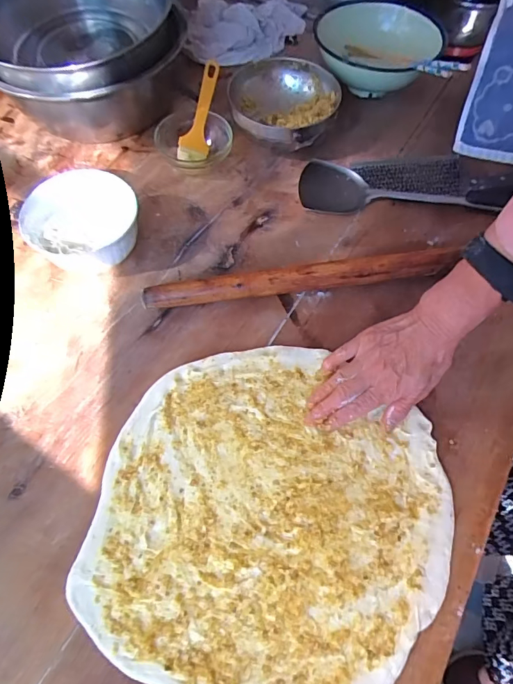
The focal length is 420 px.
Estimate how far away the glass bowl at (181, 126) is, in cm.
58.3
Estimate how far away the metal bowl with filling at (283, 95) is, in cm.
59.0
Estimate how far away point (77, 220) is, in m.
0.461
